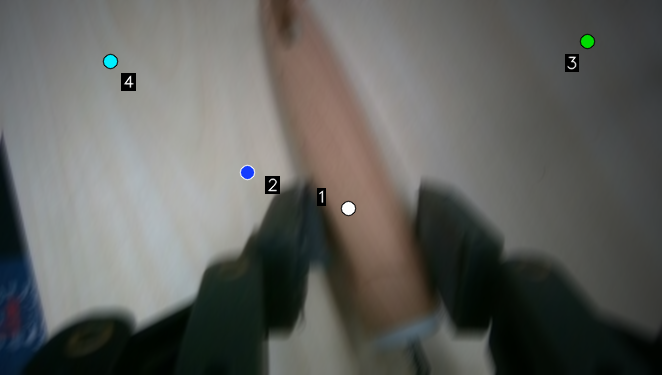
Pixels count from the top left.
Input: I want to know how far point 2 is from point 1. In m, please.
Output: 0.05
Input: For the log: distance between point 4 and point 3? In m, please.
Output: 0.18
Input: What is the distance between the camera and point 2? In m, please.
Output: 0.12
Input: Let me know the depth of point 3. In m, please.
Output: 0.13
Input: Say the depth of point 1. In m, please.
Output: 0.09
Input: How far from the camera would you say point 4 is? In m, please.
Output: 0.13
